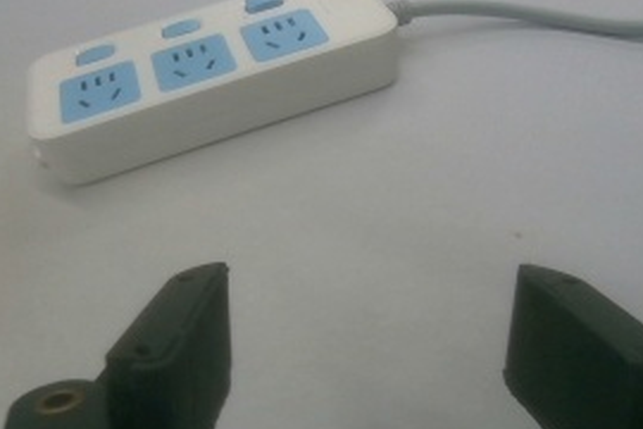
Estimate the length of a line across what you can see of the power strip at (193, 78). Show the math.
Real size ≈ 16.4 cm
Endpoints: (30, 130), (394, 16)
Apparent size = √((394 − 30)² + (130 − 16)²) = 381 px
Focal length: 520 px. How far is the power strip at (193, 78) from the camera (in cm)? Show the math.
Distance from the camera = focal length × real size ÷ apparent size = 520 × 16.4 ÷ 381 = 22.4 cm
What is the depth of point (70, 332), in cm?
18.6
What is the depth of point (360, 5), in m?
0.239
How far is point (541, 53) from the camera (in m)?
0.250
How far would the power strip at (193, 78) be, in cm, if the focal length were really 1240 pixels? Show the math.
Distance from the camera = focal length × real size ÷ apparent size = 1240 × 16.4 ÷ 381 = 53.4 cm
